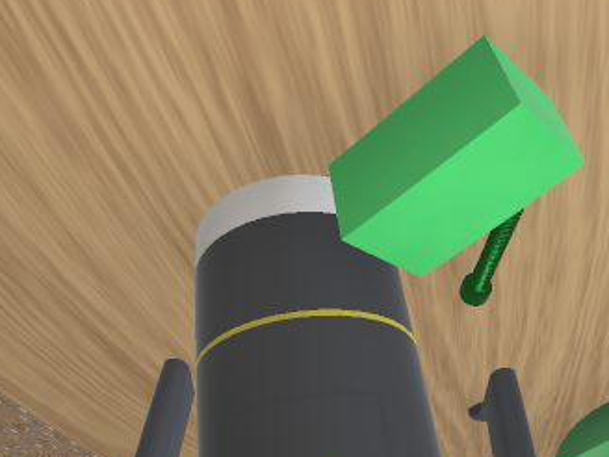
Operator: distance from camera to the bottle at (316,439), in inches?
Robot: The distance between the lens and the bottle at (316,439) is 6 in.
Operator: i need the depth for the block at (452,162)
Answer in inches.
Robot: Measured from the camera, the block at (452,162) is 6 in away.
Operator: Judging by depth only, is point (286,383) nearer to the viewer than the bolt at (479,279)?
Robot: Yes.
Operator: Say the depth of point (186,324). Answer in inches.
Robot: Point (186,324) lies at roughly 10 in from the camera.
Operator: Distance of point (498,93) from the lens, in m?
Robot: The z-distance from the camera to point (498,93) is 0.15 m.
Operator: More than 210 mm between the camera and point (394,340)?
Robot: No.
